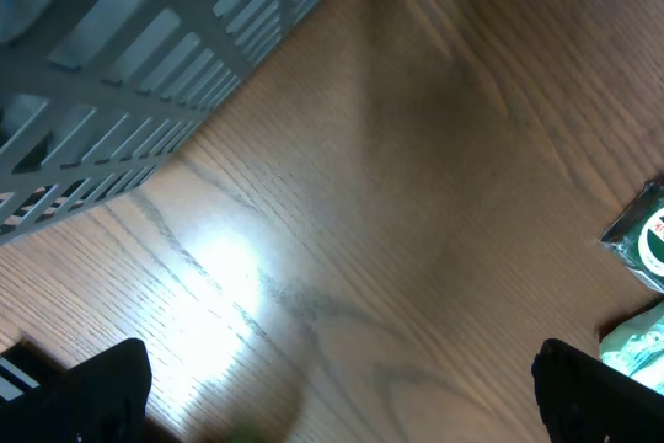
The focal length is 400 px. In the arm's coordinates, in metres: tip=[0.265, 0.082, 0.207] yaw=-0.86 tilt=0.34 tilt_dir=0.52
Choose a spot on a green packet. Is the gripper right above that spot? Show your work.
Green packet: at (662, 238)
Where the gripper would land: (319, 232)
Error right in the picture ≈ 0.258 m
Error up in the picture ≈ 0.001 m
Picture right, in the arm's axes = (cos(yaw), sin(yaw)) = (cos(-0.86), sin(-0.86)) = (0.652, -0.758)
Picture up, in the arm's axes = (-sin(yaw), cos(yaw)) = (0.758, 0.652)
Move = error right × picture right + error up × picture up = 0.258 × (0.652, -0.758) + 0.001 × (0.758, 0.652) = (0.169, -0.195) m
Target = tip + move = (0.265, 0.082) + (0.169, -0.195) = (0.434, -0.113) m
Distance to move = √(0.169² + (-0.195)²) = 0.258 m
Lined up (within 0.02 m)? 0.258 ≥ 0.02, so no
